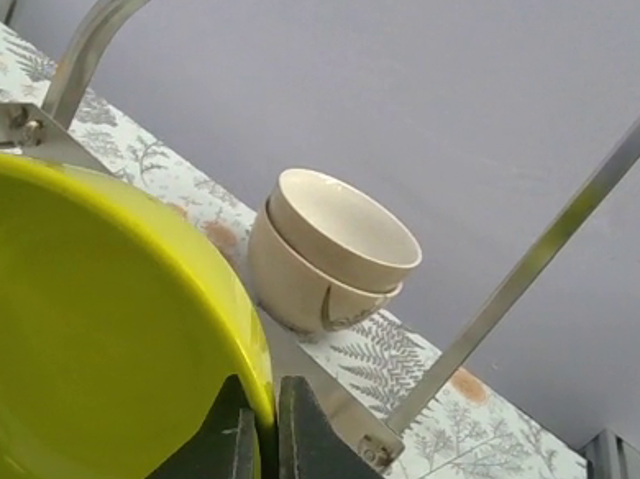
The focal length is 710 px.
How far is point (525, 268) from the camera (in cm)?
29.6
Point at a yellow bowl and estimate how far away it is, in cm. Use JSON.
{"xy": [5, 330], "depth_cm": 17.7}
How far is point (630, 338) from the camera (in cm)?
62.9
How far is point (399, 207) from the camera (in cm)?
65.2
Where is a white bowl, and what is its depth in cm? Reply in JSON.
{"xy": [310, 302], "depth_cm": 47.0}
